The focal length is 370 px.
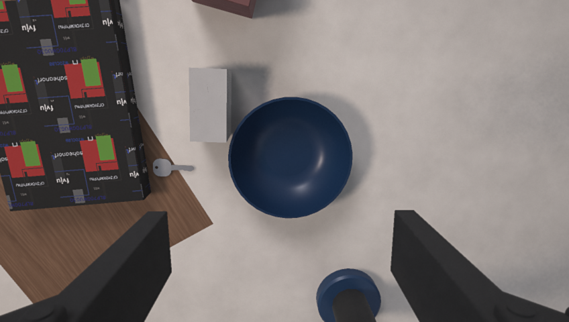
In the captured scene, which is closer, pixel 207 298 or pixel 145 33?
pixel 145 33

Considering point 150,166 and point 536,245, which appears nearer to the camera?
point 150,166

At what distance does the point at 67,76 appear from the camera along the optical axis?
41.7 cm

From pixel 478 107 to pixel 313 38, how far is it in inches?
9.20

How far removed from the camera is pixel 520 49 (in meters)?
0.465

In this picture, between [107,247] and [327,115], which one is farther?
[107,247]

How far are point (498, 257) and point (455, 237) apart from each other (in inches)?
2.93

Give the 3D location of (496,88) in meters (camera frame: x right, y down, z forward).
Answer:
(0.273, -0.094, 0.475)

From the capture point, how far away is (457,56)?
46.4cm

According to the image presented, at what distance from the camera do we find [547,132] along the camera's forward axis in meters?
0.493

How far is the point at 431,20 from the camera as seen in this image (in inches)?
17.80

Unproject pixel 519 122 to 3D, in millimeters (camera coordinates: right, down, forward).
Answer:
(311, -51, 488)

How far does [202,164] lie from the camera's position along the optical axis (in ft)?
1.574

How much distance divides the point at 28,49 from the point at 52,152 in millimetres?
118

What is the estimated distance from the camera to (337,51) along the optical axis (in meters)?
0.455

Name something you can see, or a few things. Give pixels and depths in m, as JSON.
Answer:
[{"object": "block", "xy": [210, 104], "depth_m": 0.406}, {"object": "bowl", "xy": [290, 157], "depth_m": 0.479}, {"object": "key", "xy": [168, 167], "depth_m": 0.475}, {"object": "book", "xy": [68, 106], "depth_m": 0.425}]

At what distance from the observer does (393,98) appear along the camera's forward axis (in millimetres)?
472

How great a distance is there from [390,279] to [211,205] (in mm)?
276
